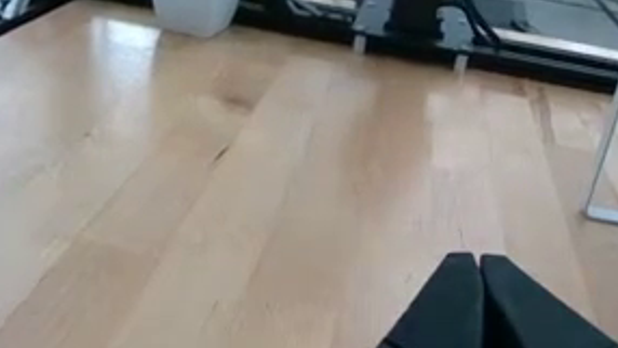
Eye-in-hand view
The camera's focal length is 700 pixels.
Point (x=411, y=156) is how far from the camera (cm)? Answer in JSON.
=> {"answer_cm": 51}
Point (x=379, y=223) is how far from the camera (cm)? Answer in JSON.
=> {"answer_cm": 43}
Point (x=428, y=119) is how far from the camera (cm)? Answer in JSON.
=> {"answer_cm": 58}
Point (x=528, y=152) is how far from the camera (cm)? Answer in JSON.
=> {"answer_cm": 55}
Point (x=37, y=258) is how far from the camera (cm)? Answer in JSON.
=> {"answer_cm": 37}
Point (x=368, y=61) is how far from the camera (cm)? Answer in JSON.
=> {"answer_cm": 69}
Report the depth value at point (x=191, y=63). (Unit: cm) Answer in JSON.
=> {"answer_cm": 62}
